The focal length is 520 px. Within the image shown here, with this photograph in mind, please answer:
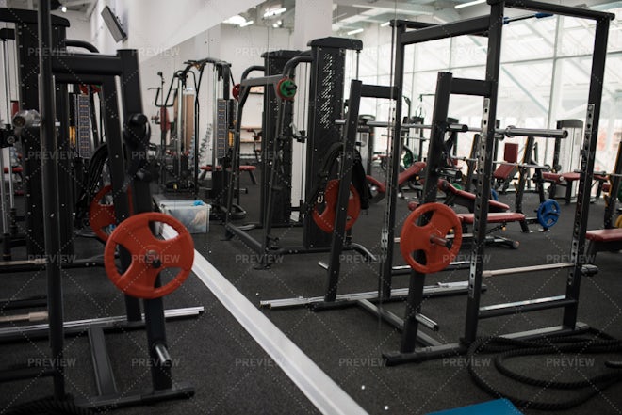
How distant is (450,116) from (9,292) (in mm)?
6810

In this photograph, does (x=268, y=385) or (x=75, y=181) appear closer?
(x=268, y=385)

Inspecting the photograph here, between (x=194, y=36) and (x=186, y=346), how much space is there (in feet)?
16.0

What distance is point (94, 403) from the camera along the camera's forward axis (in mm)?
1974

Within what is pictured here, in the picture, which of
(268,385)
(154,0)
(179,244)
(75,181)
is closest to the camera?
(179,244)

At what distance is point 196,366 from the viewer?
2.40 meters

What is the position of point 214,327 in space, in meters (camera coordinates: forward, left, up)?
(2.87, 0.54, -0.67)

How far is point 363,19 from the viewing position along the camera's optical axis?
3.77 metres

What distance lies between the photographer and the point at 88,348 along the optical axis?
256 cm

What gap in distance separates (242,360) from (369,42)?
230cm

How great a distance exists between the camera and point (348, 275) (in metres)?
3.93

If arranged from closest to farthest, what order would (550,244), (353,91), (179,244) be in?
(179,244) → (353,91) → (550,244)

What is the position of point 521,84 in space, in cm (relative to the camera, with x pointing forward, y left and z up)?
(841, -342, 201)

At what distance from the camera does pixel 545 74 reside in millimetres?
8141

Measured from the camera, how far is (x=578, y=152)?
827cm

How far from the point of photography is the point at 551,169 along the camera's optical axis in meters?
4.97

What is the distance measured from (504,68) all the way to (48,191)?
7.95 metres

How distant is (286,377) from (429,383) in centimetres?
64

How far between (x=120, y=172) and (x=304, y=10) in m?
3.97

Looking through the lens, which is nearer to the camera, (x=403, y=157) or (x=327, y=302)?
(x=327, y=302)

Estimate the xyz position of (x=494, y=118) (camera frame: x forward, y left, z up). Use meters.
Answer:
(2.36, -0.84, 0.41)

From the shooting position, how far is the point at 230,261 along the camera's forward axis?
4.25m

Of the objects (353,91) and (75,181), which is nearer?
(353,91)
